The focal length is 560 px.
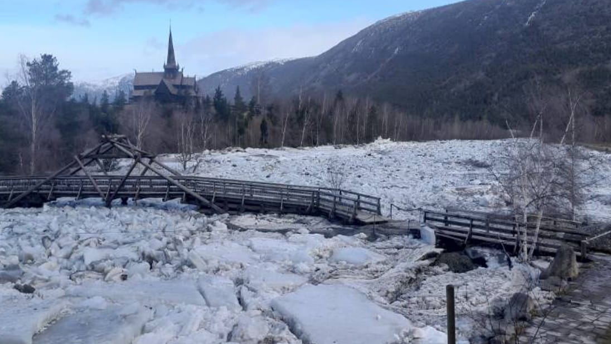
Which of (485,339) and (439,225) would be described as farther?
(439,225)

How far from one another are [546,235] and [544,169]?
230cm

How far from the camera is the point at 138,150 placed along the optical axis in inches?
1006

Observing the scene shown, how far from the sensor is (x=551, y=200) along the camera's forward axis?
17.8m

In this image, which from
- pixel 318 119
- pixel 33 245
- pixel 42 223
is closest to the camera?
pixel 33 245

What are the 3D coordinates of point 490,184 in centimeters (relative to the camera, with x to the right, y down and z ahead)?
(1060, 74, 3200)

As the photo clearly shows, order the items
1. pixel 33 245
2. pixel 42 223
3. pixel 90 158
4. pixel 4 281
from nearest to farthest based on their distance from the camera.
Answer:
pixel 4 281, pixel 33 245, pixel 42 223, pixel 90 158

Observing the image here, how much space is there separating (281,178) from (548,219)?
2150 centimetres

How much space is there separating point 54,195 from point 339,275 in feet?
57.1

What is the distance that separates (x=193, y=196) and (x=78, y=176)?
6647 millimetres

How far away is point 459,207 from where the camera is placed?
87.8 ft

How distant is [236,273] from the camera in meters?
15.3

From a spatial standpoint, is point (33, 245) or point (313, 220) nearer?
point (33, 245)

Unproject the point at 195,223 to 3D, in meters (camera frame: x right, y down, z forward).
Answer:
(-4.45, 2.10, 22.54)

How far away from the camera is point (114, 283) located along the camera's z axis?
1436cm

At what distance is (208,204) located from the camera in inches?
985

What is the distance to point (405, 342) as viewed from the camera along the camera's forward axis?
431 inches

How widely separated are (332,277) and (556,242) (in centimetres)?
702

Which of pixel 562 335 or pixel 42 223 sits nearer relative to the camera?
pixel 562 335

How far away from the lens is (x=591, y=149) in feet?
146

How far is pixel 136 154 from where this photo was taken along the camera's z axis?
26.3m

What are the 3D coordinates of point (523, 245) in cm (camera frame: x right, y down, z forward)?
(587, 199, 1509)

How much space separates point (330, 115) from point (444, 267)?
52733mm
